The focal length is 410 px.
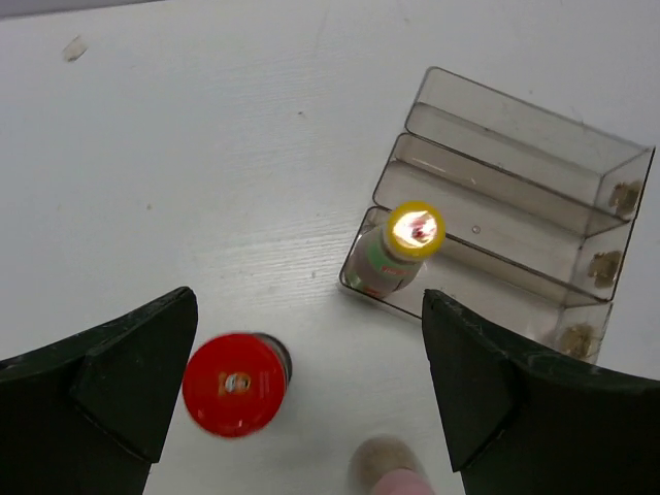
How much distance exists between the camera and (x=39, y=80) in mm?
439

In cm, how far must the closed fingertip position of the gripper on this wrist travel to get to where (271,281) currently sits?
26.0

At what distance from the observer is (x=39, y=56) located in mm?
445

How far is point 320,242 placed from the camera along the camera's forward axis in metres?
0.415

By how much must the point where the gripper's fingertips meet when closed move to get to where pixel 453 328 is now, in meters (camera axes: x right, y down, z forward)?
(0.042, 0.005, -0.038)

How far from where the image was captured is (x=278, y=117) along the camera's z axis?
0.440m

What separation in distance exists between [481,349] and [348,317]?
1.027 feet

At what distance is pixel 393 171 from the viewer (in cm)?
43.2

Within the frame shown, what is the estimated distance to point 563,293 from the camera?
413 millimetres

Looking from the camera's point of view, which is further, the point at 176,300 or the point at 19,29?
the point at 19,29

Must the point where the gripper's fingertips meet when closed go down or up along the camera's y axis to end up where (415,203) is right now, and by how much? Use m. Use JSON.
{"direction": "up", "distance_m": 0.044}

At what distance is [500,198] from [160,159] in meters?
0.363

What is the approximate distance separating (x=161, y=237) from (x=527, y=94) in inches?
17.07

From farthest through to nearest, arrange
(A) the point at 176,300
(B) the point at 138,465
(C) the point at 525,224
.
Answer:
(C) the point at 525,224 > (A) the point at 176,300 > (B) the point at 138,465

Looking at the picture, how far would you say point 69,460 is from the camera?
77mm

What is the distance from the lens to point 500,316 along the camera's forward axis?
0.407m

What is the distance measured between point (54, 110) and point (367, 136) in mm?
340

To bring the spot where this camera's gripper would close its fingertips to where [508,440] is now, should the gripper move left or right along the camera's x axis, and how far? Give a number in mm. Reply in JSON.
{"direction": "right", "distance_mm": 42}

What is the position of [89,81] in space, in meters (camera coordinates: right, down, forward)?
(-0.256, -0.186, 0.440)

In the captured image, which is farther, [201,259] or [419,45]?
[419,45]

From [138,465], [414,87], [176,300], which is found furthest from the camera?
[414,87]

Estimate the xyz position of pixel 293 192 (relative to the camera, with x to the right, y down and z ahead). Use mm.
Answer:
(-30, -62, 424)

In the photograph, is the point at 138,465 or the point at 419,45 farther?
the point at 419,45

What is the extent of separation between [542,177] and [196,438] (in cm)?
44.3

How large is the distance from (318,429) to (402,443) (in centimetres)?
8.1

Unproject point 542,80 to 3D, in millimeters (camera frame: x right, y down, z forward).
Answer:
(255, -197, 462)

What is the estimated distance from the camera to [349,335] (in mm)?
398
